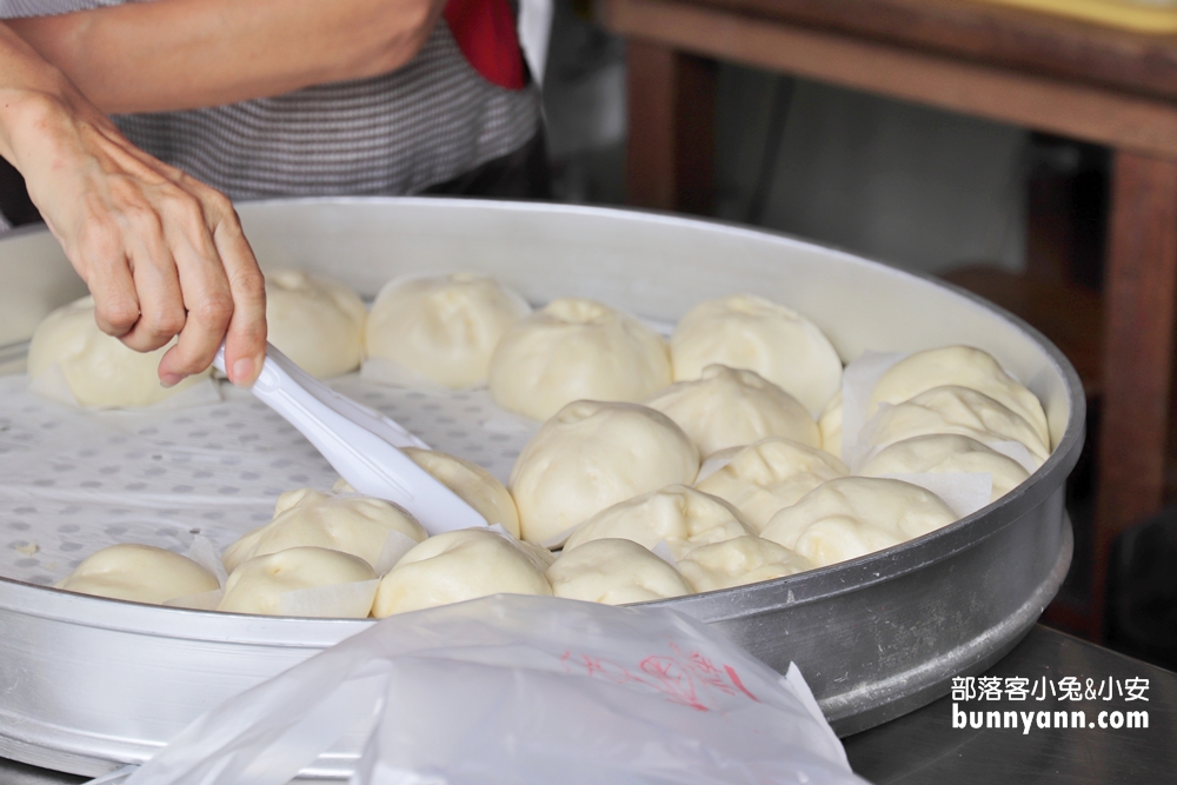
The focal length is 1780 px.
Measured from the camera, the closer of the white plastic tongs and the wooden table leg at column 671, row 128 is the white plastic tongs.
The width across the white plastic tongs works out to 4 centimetres.
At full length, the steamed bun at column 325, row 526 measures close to 9 centimetres.
